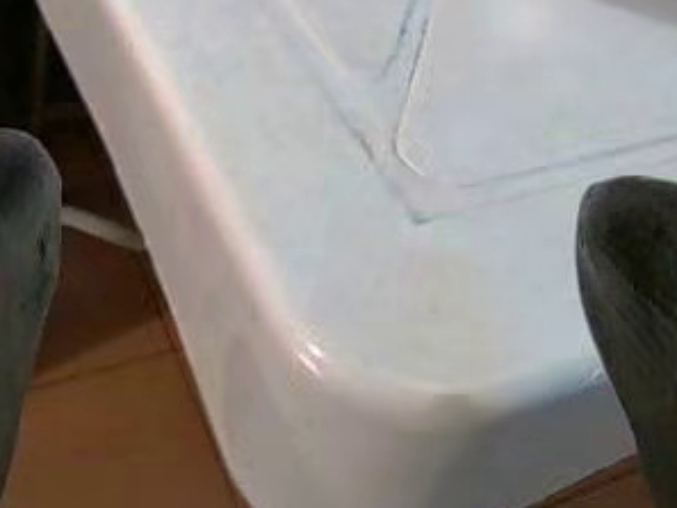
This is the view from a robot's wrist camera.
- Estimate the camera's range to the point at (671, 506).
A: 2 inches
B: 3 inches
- B
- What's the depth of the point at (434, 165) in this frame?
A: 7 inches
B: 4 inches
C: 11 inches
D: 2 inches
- A
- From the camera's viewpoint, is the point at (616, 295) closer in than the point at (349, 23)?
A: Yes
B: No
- A
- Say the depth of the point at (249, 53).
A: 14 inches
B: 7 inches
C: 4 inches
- B
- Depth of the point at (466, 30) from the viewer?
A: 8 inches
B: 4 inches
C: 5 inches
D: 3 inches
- A
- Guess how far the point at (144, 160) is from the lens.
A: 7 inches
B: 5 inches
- A
